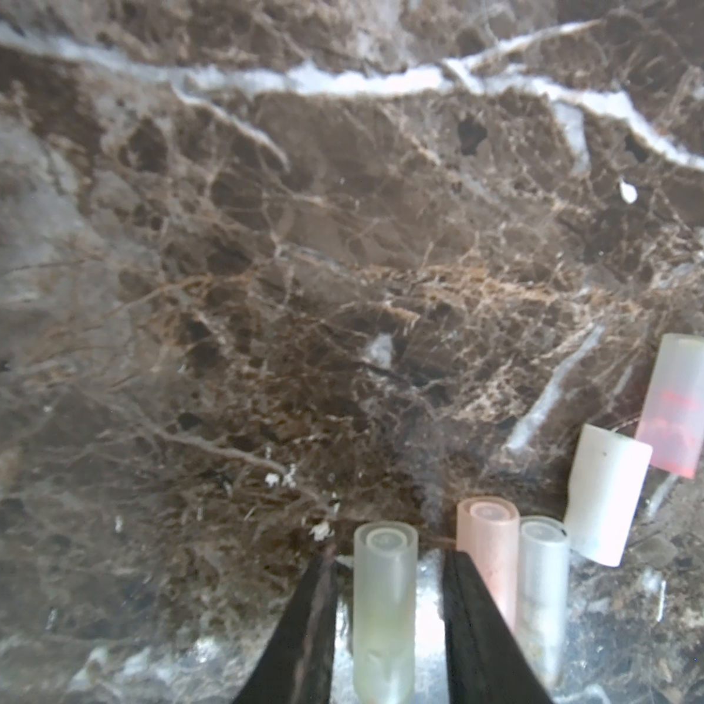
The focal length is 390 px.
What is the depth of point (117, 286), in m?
0.083
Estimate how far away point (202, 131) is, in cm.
8.5
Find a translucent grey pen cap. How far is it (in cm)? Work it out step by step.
Location: (545, 546)
Edges: (517, 601), (567, 603)
Apparent size = sqrt((567 - 517)^2 + (603 - 601)^2) = 50 px
Physical size ≈ 1.3 cm
Depth = focal length * physical size / apparent size = 390 * 1.3 / 50 = 10.1 cm
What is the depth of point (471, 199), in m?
0.101
